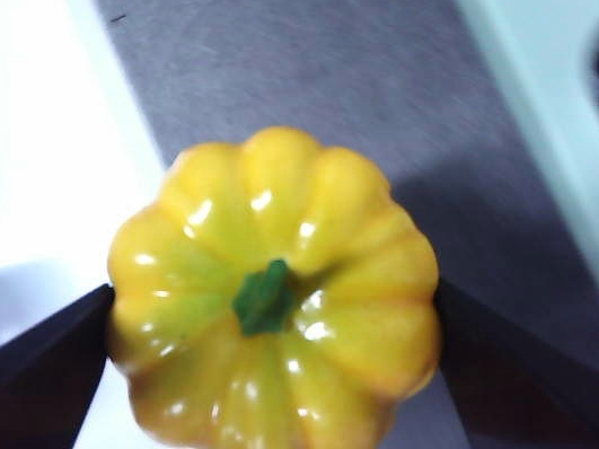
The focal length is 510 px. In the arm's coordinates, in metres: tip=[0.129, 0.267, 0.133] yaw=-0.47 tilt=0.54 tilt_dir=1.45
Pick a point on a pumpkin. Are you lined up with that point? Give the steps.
Pumpkin: pixel (273, 285)
Going straight down, the gripper lands at: (274, 298)
Gap right in the picture ≈ 0.004 m
Gap up in the picture ≈ 0.005 m
Picture right, in the arm's axes = (cos(yaw), sin(yaw)) = (cos(-0.47), sin(-0.47)) = (0.892, -0.453)
Picture up, in the arm's axes = (-sin(yaw), cos(yaw)) = (0.453, 0.892)
Move = gap right · picture right + gap up · picture up = 0.004 · (0.892, -0.453) + 0.005 · (0.453, 0.892) = (0.006, 0.003) m
Goal = tip + move = (0.129, 0.267) + (0.006, 0.003) = (0.135, 0.270) m
Length of the move = √(0.006² + 0.003²) = 0.007 m
Lined up (within 0.02 m)? 0.007 < 0.02, so yes
